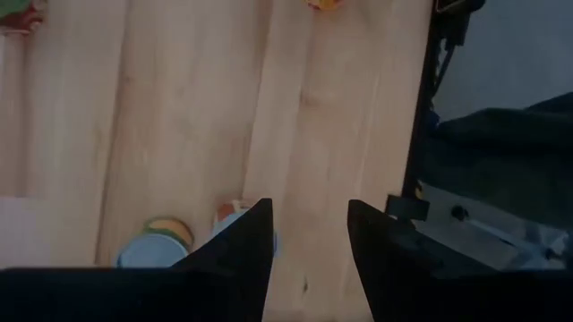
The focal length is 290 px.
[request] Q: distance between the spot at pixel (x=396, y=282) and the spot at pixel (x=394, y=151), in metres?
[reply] 0.317 metres.
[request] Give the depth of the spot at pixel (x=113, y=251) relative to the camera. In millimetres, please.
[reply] 296 millimetres.
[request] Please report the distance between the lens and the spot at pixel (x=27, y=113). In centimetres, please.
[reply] 26.8 centimetres.
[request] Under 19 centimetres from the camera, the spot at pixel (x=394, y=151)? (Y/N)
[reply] N.
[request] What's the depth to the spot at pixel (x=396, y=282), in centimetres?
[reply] 6.8 centimetres.
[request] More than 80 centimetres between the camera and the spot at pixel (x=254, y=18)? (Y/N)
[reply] N.
